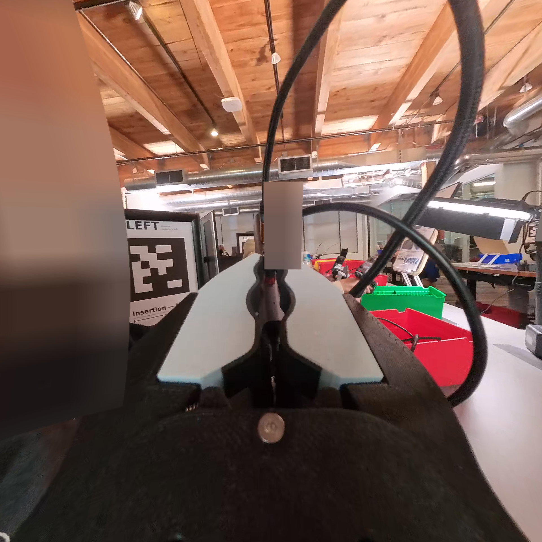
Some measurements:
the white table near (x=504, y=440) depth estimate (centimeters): 32.6
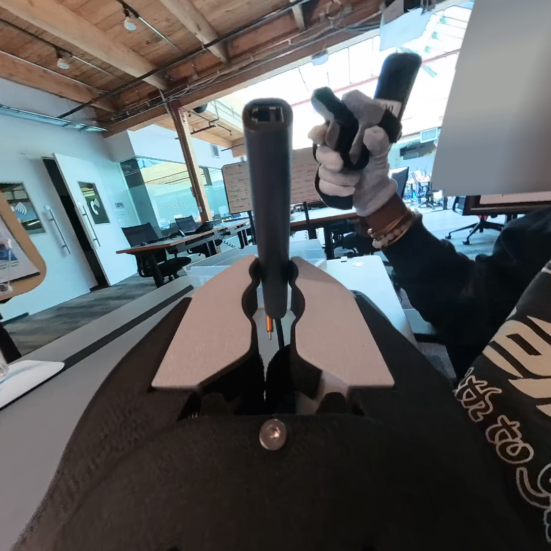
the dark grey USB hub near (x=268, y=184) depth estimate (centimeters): 8.2
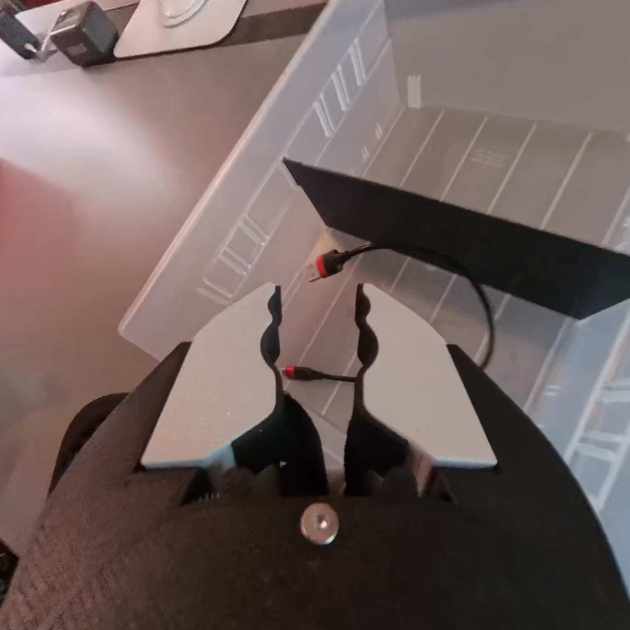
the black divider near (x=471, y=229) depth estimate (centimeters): 15.8
